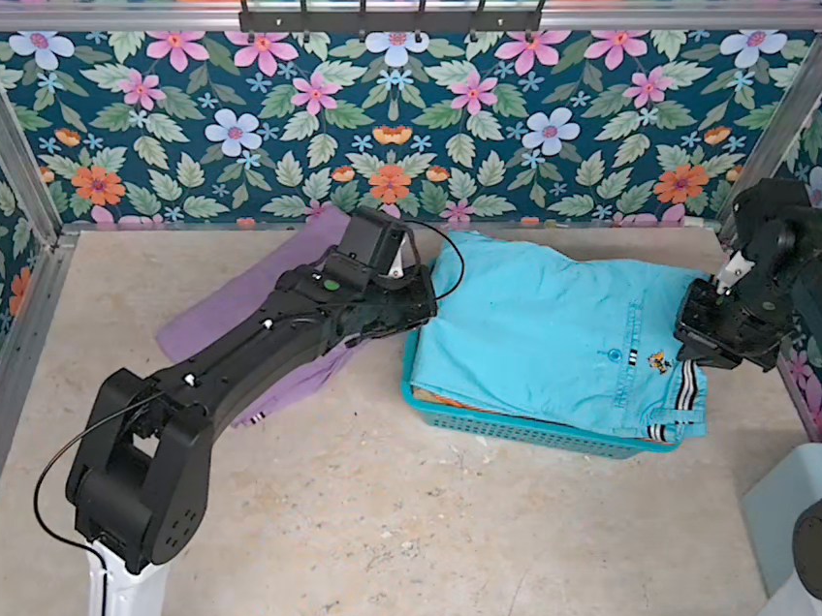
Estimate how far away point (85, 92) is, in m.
1.066
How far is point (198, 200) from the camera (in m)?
1.226
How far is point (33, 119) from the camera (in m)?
1.100
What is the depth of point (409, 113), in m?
1.095
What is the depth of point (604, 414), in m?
0.823
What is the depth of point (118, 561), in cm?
54.6
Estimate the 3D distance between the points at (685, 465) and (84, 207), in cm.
103.5
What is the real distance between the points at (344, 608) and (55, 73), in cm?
83.7
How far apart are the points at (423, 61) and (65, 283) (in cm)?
66.8
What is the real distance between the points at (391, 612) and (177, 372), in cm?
45.9
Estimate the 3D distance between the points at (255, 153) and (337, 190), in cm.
15.5
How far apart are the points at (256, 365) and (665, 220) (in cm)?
86.8
